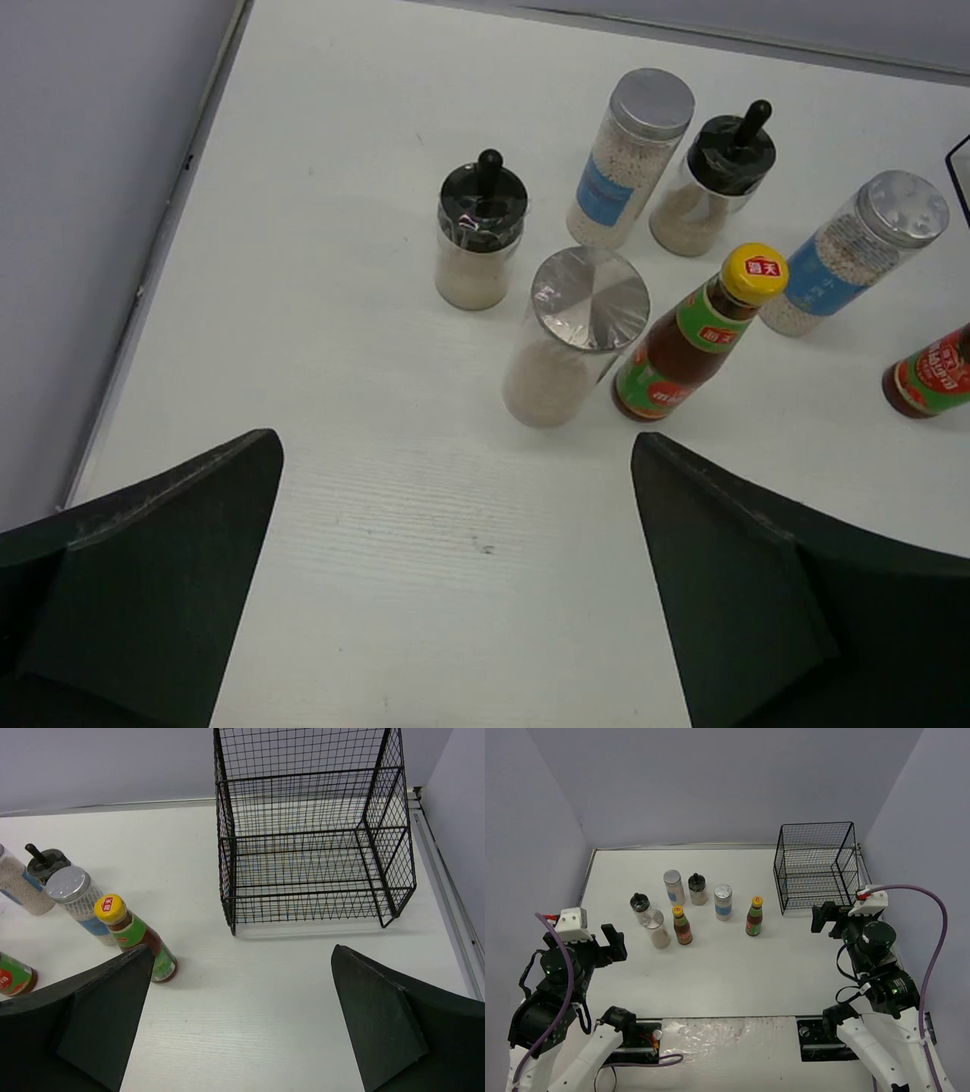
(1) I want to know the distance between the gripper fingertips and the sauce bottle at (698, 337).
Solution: 9.6 in
